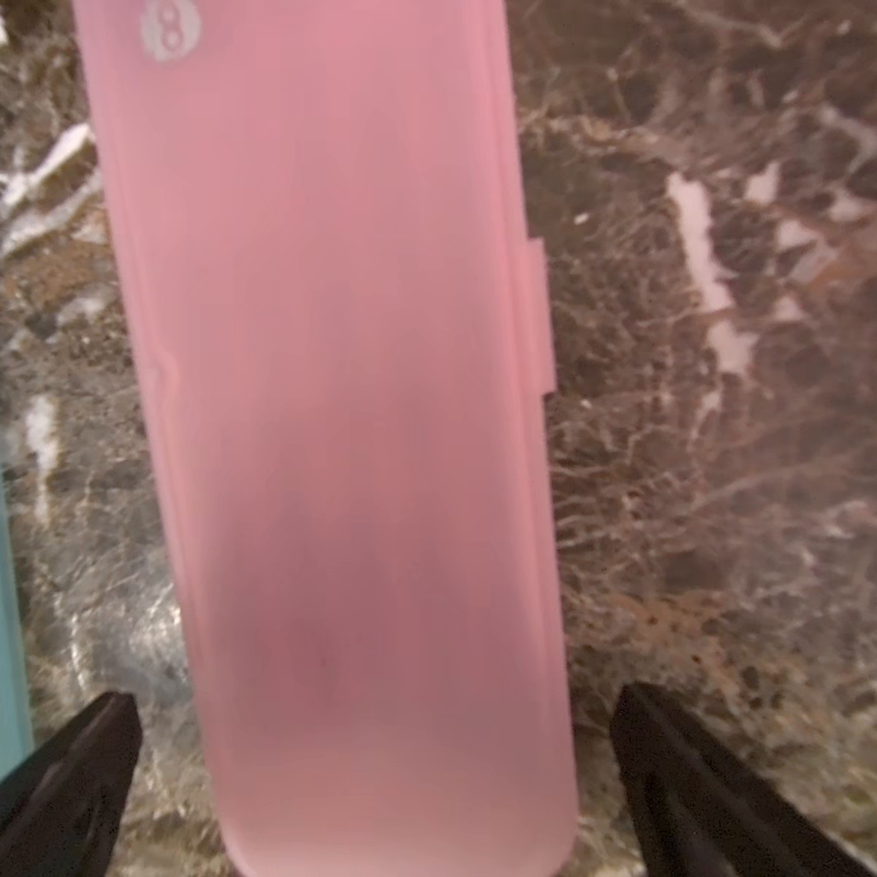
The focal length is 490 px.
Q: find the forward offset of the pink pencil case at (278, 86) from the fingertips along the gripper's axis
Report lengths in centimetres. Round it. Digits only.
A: 5
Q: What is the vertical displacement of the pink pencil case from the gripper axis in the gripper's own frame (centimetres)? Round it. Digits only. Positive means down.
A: -10
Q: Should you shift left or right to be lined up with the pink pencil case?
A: left
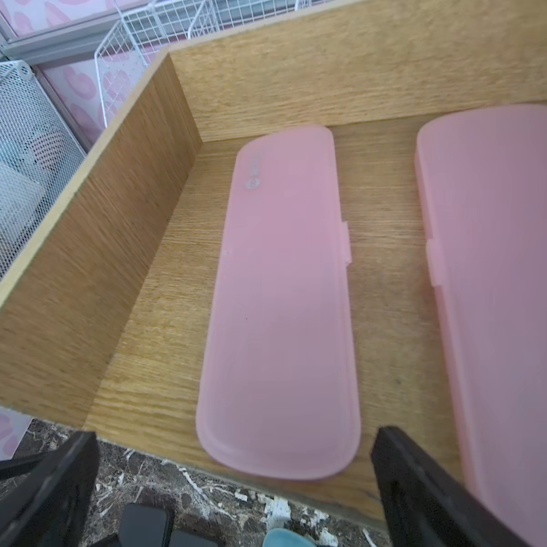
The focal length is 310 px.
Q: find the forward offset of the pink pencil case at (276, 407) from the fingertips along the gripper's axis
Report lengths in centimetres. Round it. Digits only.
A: 4
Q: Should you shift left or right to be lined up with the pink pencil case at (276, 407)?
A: right
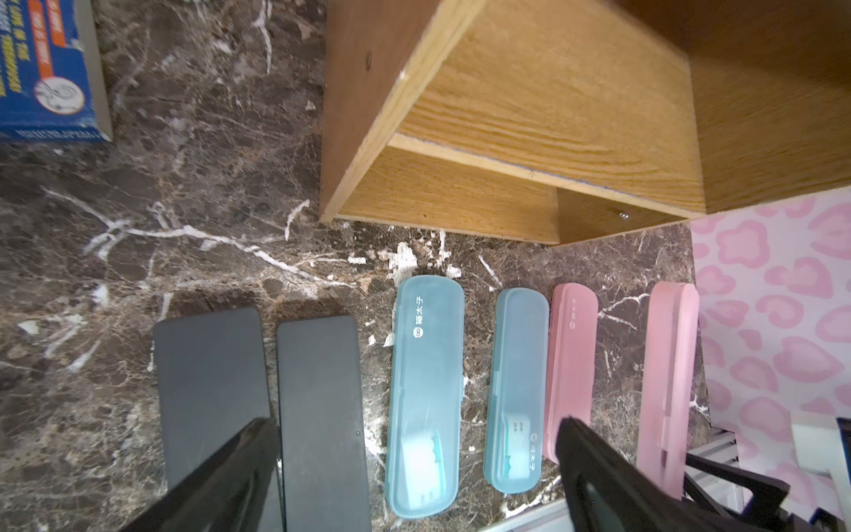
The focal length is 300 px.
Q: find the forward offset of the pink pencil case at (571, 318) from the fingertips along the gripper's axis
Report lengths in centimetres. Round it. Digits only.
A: 27
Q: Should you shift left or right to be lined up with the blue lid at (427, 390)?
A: right
